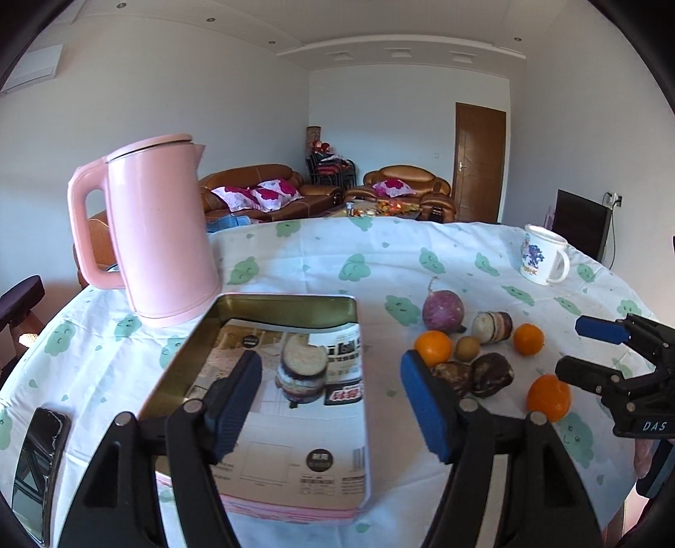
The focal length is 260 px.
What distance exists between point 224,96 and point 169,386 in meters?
3.45

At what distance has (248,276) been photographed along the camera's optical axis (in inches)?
15.21

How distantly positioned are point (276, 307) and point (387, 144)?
14.435ft

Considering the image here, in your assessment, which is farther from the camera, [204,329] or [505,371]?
[204,329]

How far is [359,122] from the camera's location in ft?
12.36

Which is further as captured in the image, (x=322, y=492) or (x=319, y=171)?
(x=319, y=171)

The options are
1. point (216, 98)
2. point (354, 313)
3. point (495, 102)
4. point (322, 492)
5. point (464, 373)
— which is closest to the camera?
point (322, 492)

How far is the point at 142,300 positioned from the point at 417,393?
1.065 feet

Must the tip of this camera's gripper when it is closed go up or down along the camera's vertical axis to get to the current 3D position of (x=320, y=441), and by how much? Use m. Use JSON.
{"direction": "down", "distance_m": 0.076}

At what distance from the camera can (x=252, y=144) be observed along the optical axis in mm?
3017

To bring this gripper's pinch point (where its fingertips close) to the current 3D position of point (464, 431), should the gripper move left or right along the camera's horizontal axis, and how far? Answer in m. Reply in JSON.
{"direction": "right", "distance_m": 0.041}

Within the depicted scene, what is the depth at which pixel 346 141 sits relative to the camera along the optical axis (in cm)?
399.3

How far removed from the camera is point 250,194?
2422mm

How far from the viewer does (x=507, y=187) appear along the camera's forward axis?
10.906 feet

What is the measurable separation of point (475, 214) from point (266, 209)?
3402mm

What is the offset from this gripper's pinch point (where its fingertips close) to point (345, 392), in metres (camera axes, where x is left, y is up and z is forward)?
(-0.013, -0.052, 0.072)

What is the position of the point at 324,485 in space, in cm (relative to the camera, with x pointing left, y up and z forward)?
(0.4, -12.8, 13.2)

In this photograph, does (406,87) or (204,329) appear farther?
(406,87)

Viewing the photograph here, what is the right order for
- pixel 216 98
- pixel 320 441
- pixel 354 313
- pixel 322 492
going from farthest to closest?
pixel 216 98 → pixel 354 313 → pixel 320 441 → pixel 322 492

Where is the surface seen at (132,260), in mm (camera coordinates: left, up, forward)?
(238, 34, 241)

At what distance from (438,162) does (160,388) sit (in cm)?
449.4

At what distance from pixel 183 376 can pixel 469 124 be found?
4680 millimetres

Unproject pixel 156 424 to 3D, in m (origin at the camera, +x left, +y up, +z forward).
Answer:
(0.058, -0.045, 0.062)

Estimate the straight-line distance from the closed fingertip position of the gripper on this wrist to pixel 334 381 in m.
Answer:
0.10

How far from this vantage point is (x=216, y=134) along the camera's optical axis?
7.988 ft

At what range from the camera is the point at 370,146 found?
3904 millimetres

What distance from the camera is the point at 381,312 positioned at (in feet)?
1.02
